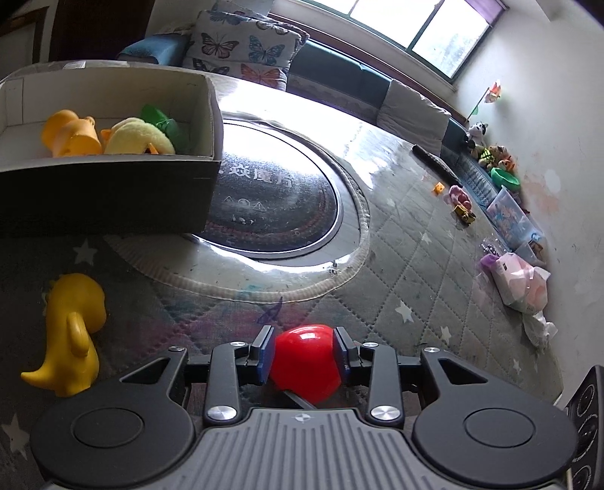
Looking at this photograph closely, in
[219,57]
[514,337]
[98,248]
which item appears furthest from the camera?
[219,57]

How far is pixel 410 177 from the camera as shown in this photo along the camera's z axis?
49.5cm

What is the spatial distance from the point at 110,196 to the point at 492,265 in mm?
520

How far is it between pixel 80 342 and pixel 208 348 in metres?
0.082

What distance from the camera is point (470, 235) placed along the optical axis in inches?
18.37

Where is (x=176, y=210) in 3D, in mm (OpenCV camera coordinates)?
(-91, -38, 181)

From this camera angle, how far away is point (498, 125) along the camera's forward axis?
182.4 centimetres

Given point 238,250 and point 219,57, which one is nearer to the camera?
point 238,250

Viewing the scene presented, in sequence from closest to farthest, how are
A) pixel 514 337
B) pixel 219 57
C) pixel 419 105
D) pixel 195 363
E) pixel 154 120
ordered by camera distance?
1. pixel 195 363
2. pixel 154 120
3. pixel 514 337
4. pixel 219 57
5. pixel 419 105

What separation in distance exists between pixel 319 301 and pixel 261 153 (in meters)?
0.208

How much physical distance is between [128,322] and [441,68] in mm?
3353

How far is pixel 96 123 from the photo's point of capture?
0.746ft

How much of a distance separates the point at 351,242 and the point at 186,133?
0.228 m

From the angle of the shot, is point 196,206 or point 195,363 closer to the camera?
point 195,363

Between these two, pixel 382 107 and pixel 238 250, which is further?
pixel 382 107

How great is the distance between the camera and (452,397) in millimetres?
60

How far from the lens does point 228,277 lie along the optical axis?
202mm

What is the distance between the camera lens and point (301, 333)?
16.4 cm

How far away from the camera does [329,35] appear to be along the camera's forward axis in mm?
1617

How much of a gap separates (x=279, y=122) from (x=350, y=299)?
0.314 metres

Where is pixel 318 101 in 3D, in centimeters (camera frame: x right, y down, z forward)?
(9.3, -108.8, 164.4)

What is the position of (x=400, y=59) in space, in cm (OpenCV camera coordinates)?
(91.2, -195.1, 201.9)

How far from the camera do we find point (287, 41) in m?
1.188
